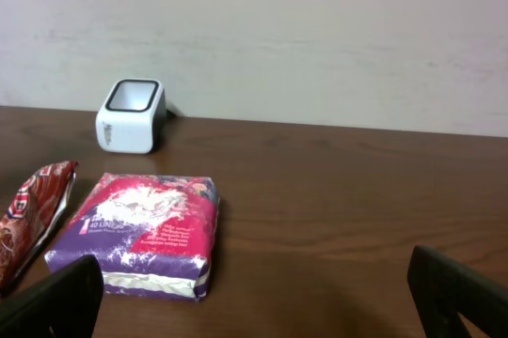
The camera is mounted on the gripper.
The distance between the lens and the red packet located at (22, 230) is 28 cm.
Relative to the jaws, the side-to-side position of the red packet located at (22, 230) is 21 cm left.
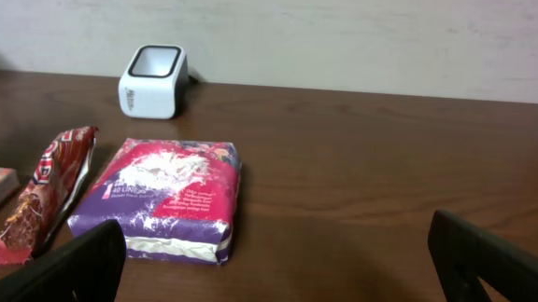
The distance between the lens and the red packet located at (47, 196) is 28 cm.
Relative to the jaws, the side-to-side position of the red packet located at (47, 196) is 21 cm left.
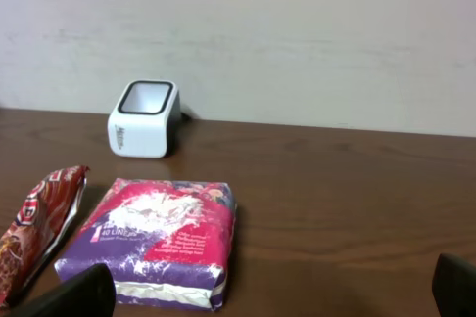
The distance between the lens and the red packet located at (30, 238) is 28 cm.
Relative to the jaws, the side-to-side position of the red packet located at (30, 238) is 21 cm left.
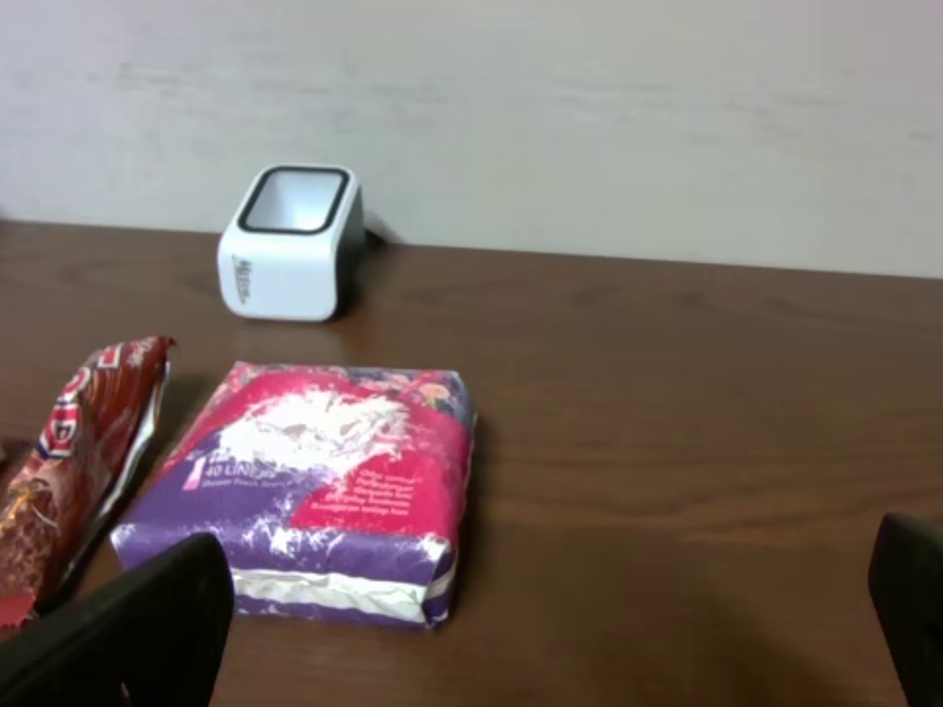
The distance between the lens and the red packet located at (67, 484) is 28 cm.
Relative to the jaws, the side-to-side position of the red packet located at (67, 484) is 21 cm left.
